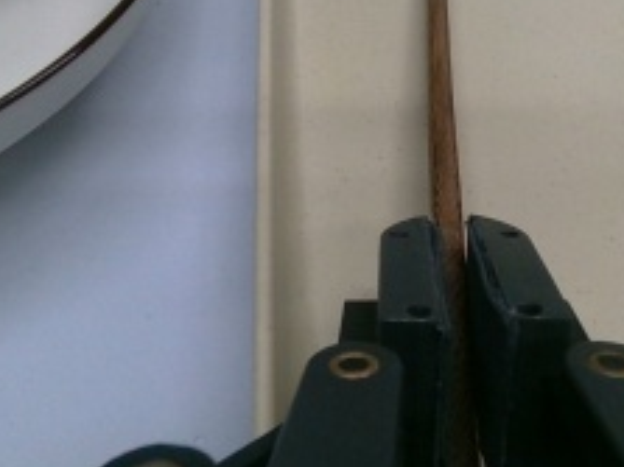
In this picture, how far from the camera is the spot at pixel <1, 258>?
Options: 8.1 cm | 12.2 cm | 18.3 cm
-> 12.2 cm
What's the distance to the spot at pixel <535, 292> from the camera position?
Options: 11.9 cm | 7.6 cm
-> 7.6 cm
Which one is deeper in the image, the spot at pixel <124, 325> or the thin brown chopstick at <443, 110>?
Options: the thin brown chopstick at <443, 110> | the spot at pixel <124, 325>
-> the thin brown chopstick at <443, 110>
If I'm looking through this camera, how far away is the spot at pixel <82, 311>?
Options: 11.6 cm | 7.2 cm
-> 11.6 cm
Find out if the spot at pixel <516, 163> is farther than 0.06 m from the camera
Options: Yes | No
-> Yes
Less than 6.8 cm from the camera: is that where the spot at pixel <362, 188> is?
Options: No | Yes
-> No
